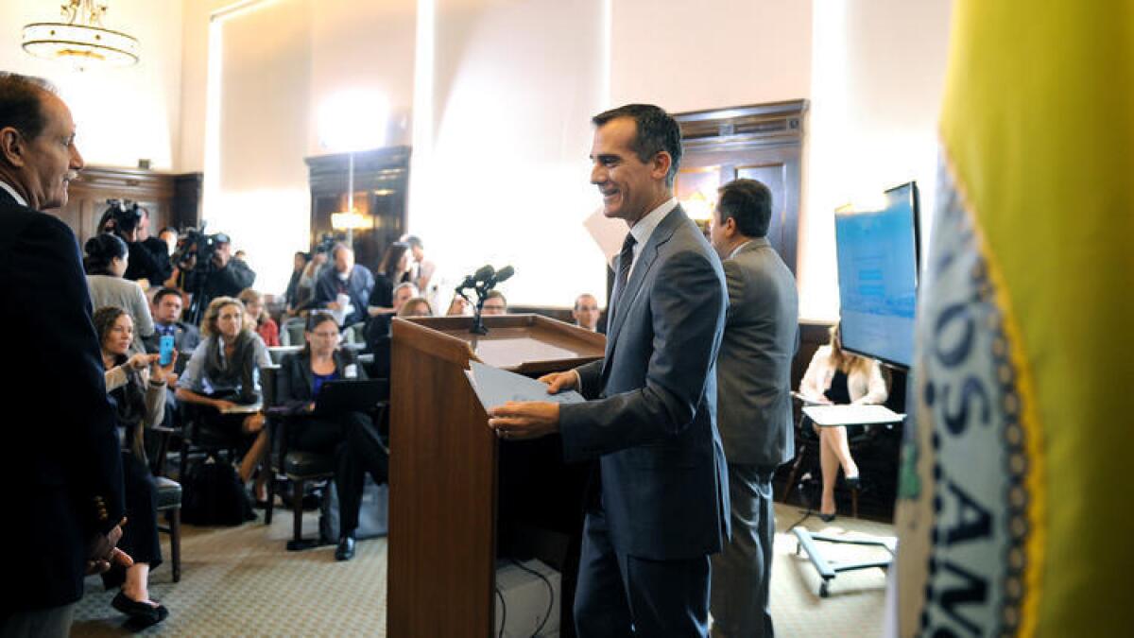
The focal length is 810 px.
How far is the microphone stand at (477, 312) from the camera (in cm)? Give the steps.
Opposite edges: (476, 282), (471, 332)
Physical size ≈ 15.1 cm
Size in pixels = √((476 - 471)² + (332 - 282)²) = 50 px
Depth = focal length · physical size / size in pixels = 810 · 15.1 / 50 = 244.6 cm
